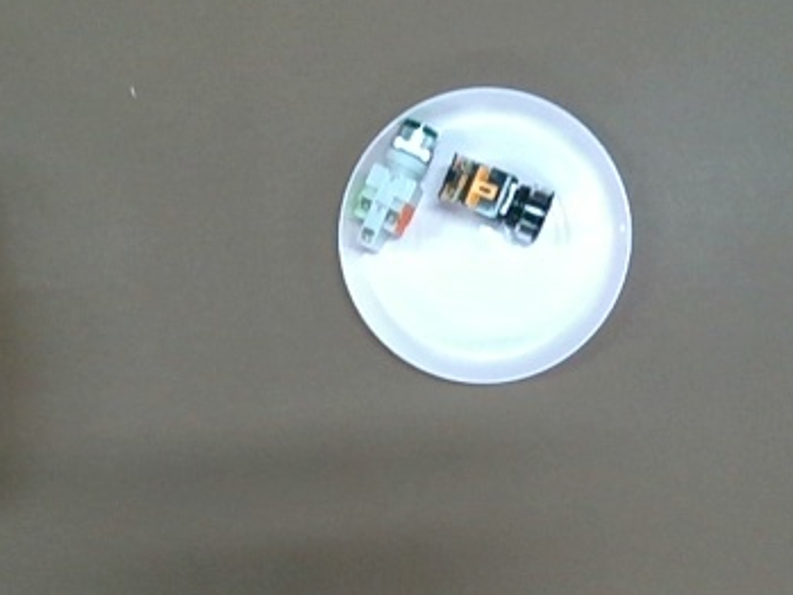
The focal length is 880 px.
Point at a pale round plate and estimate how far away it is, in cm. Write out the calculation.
Pixel: (469, 305)
Opposite edges: (485, 87), (485, 382)
Apparent span = 382 - 87 = 295 px
Real span: about 18.5 cm
Depth = focal length * real span / apparent span = 880 * 18.5 / 295 = 55.2 cm
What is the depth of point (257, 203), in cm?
57.7
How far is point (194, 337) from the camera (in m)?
0.59
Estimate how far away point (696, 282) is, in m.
0.56
